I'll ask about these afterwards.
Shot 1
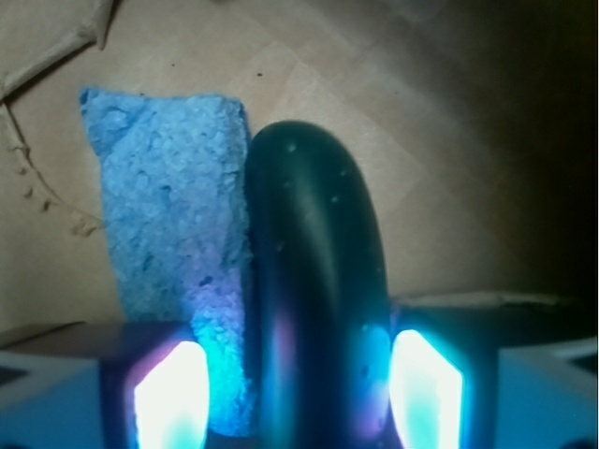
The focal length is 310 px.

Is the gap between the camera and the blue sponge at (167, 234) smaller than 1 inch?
No
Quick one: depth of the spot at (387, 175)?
Approximately 3 inches
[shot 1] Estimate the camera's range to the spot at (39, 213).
Approximately 3 inches
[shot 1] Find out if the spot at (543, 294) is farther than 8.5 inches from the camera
No
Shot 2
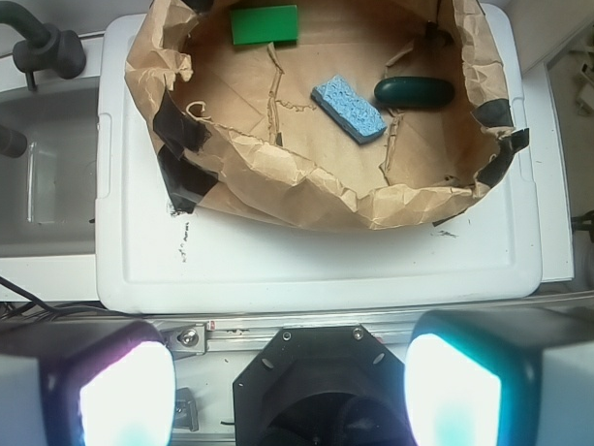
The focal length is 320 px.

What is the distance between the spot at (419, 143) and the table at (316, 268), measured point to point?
Approximately 6 inches
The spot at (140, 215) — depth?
Approximately 12 inches
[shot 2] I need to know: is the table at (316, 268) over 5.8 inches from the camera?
Yes
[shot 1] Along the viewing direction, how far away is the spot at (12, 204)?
Approximately 3 inches
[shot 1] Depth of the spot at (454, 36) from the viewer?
Approximately 4 inches
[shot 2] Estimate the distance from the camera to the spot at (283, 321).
Approximately 12 inches
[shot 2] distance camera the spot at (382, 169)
Approximately 12 inches
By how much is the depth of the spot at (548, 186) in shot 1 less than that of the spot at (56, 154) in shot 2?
9 inches
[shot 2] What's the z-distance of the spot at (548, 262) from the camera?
Approximately 12 inches
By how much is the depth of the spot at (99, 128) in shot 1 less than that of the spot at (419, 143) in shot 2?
9 inches
